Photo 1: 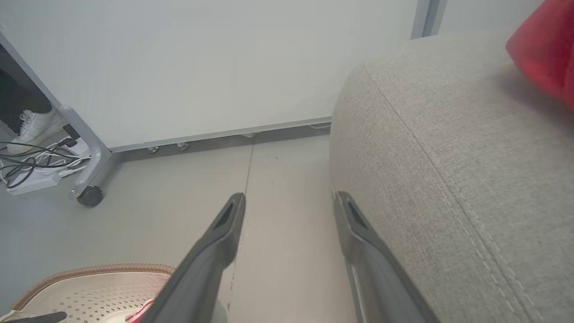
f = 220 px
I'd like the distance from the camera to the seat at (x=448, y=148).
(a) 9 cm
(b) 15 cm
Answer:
b
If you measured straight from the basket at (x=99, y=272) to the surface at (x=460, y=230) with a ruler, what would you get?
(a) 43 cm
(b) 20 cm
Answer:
a
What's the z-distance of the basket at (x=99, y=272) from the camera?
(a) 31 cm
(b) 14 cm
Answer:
a
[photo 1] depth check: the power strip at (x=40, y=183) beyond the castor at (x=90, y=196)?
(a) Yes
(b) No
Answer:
a
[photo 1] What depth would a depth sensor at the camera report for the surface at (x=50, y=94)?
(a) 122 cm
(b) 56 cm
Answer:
b
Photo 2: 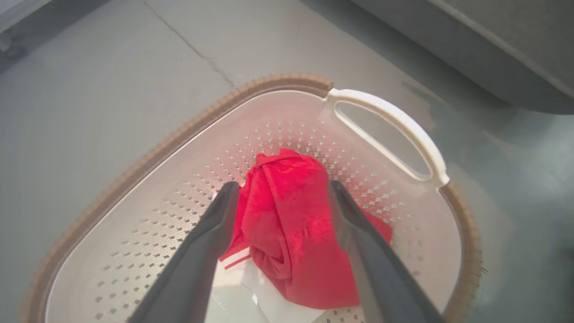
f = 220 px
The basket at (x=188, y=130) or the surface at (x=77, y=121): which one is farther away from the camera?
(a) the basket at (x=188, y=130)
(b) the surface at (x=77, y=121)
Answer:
b
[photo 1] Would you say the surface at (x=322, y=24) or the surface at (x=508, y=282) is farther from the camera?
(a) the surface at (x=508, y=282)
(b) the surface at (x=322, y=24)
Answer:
b
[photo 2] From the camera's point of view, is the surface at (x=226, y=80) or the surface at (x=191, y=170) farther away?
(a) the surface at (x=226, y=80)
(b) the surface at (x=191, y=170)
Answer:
a
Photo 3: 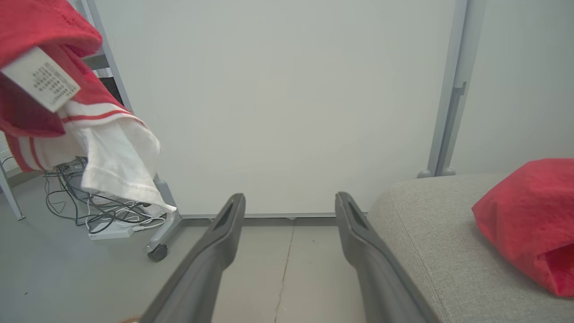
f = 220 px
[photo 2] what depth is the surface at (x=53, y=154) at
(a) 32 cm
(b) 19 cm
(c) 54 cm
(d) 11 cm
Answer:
a
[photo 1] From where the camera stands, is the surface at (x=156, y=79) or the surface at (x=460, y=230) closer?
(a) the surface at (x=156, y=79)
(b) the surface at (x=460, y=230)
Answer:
b
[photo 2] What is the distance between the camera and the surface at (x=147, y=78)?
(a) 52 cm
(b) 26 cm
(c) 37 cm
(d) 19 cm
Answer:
c
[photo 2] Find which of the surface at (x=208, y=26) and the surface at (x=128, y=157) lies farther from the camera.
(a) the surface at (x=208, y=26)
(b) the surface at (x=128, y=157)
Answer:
a
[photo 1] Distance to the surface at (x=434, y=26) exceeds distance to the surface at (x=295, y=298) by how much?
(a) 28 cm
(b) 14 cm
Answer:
b
